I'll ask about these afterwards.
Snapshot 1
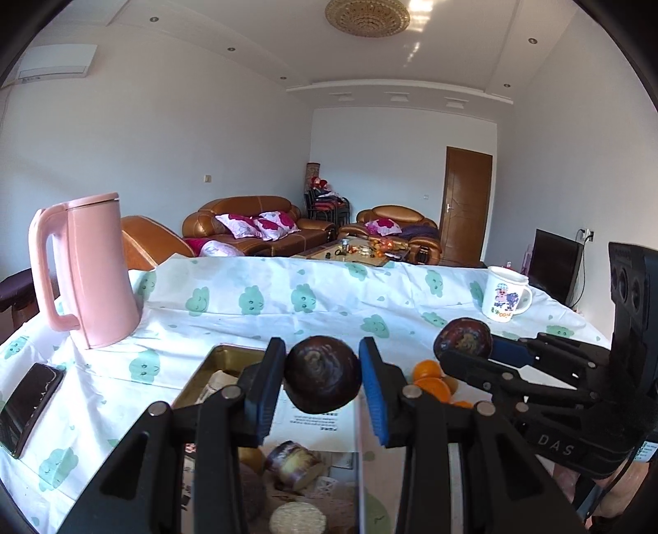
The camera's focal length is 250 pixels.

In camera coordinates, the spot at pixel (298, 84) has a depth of eleven feet.
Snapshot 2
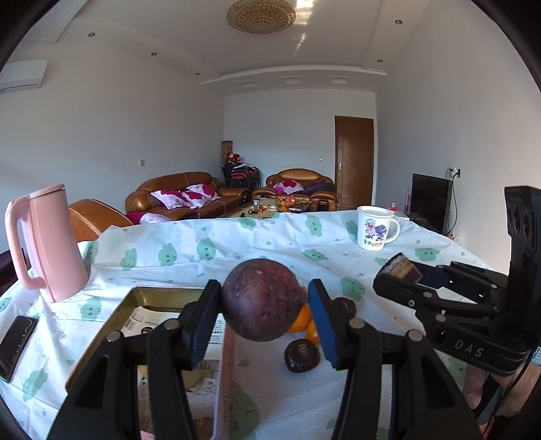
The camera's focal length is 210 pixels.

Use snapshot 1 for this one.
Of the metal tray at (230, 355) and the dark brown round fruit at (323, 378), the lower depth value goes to the dark brown round fruit.
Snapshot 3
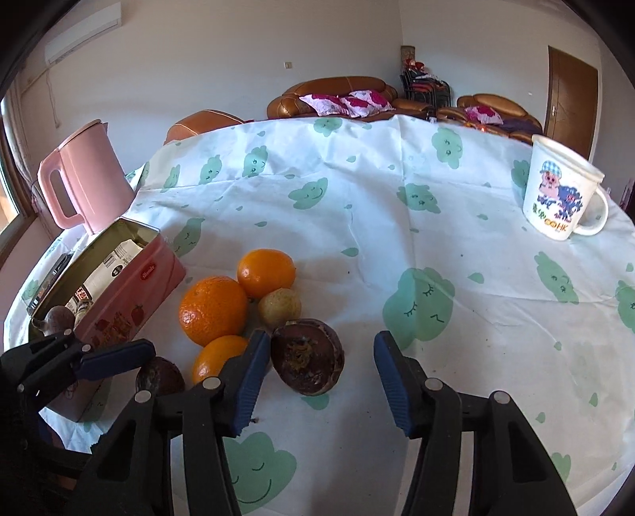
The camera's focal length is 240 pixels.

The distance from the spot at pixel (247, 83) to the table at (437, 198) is nine feet.
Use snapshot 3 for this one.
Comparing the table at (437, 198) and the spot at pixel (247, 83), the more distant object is the spot at pixel (247, 83).
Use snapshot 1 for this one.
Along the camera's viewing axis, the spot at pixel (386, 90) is ten feet out.
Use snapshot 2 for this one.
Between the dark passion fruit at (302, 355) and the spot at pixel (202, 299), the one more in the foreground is the spot at pixel (202, 299).
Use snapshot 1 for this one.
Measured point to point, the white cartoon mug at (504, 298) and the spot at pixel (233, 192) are eleven feet apart.
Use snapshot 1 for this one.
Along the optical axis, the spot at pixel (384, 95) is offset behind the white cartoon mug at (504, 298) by nine feet.
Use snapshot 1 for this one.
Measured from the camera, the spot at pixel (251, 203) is ten feet away.
